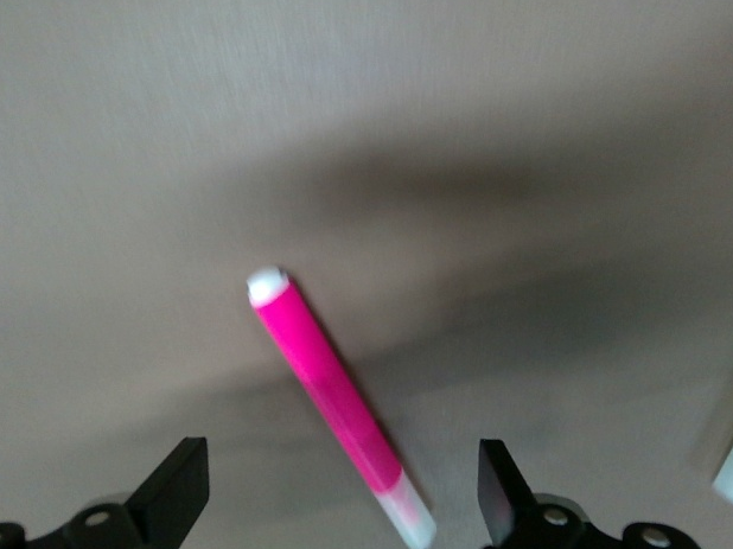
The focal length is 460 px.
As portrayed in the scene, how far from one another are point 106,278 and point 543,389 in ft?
0.565

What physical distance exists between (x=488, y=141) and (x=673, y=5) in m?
0.065

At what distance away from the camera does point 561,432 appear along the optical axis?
0.630 feet

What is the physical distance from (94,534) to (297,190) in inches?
4.19

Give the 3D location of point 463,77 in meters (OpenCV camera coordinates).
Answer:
(0.030, -0.061, 0.141)

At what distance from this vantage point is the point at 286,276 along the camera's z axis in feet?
0.537

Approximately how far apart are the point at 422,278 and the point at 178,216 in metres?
0.087

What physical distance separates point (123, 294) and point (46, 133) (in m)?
0.058

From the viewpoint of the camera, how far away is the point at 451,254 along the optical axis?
6.39 inches

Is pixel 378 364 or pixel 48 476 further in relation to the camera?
pixel 48 476

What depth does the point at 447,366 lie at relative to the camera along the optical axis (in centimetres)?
18.0

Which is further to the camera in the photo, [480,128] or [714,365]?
[714,365]

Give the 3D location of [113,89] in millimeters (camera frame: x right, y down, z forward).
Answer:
(-78, -57, 142)

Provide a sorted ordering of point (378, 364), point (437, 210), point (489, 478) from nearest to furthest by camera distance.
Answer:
1. point (489, 478)
2. point (437, 210)
3. point (378, 364)

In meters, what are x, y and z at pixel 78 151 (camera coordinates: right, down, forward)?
(-0.093, -0.040, 0.149)

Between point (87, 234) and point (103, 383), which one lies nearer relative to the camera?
point (87, 234)

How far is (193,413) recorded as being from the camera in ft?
0.615

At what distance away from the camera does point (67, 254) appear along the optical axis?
0.162 meters

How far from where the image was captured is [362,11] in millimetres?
134

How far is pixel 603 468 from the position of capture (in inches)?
7.86

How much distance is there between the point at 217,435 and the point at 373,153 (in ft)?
0.431

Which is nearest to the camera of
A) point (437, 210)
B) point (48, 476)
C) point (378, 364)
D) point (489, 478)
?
point (489, 478)

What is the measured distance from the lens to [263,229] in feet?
0.521
